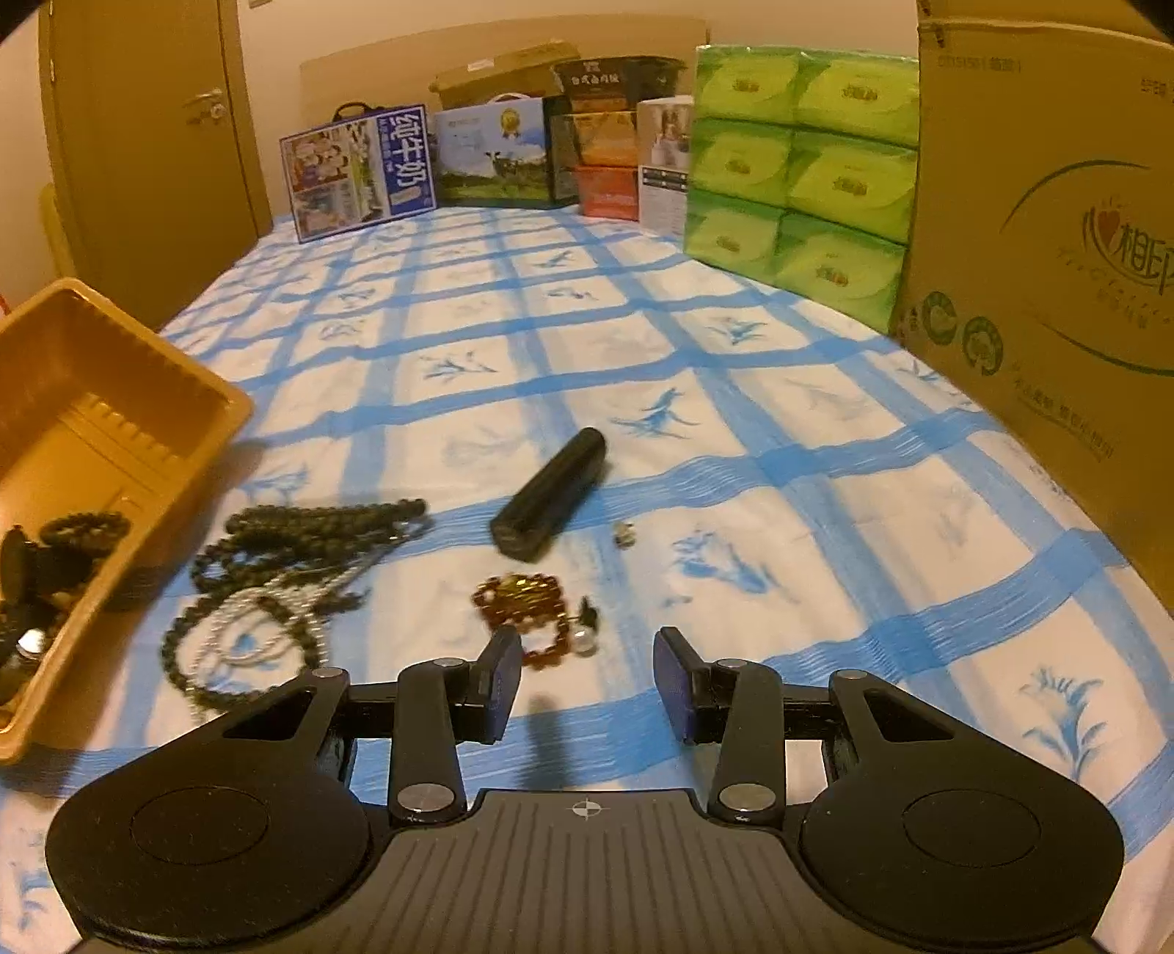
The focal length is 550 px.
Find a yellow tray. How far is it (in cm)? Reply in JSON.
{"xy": [140, 452], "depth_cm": 28.9}
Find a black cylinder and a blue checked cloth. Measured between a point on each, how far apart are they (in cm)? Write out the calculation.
Black cylinder: at (540, 508), depth ≈ 23.7 cm
Blue checked cloth: at (825, 508), depth ≈ 24.1 cm
Offset in the image plane ≈ 13.3 cm
Depth offset = 24.1 − 23.7 = 0.4 cm
Distance = √(offset in the image plane² + depth offset²) = √(13.3² + 0.4²) = 13.3 cm
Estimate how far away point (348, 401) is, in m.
0.353
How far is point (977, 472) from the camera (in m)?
0.248
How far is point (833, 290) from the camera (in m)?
0.419
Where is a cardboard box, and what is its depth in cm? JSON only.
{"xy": [1000, 316], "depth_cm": 26.4}
